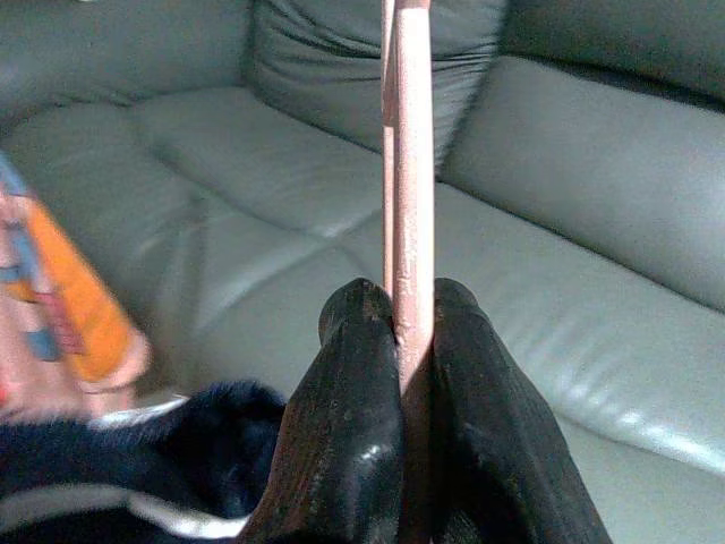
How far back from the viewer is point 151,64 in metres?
0.85

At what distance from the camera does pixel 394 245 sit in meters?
0.07

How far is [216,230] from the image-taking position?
606 mm

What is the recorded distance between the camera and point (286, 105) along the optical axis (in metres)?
0.89

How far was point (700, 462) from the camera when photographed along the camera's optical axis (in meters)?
0.45

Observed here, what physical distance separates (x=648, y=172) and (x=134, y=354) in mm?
713

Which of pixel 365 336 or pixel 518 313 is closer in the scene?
pixel 365 336

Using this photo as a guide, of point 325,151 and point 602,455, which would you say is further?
point 325,151

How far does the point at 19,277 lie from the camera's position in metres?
0.40

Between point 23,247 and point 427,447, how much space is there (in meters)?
0.43

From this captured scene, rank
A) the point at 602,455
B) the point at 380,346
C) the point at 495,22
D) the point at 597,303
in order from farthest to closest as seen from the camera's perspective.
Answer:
the point at 495,22
the point at 597,303
the point at 602,455
the point at 380,346

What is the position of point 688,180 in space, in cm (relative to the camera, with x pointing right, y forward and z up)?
(44.7, 61.3, 11.5)

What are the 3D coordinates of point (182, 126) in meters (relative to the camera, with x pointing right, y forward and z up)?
(-0.318, 0.817, 0.250)

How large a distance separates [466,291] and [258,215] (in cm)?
60.7

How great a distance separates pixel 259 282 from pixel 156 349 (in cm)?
14.5

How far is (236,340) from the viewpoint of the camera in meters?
0.50

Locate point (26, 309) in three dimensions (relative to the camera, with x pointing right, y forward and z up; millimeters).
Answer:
(-318, 432, -43)

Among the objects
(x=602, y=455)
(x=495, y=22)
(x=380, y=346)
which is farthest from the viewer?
(x=495, y=22)

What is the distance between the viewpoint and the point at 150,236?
1.923ft

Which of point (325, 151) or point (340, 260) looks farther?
point (325, 151)

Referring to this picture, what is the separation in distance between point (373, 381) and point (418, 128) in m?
0.04

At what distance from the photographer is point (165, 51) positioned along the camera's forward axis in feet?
2.82
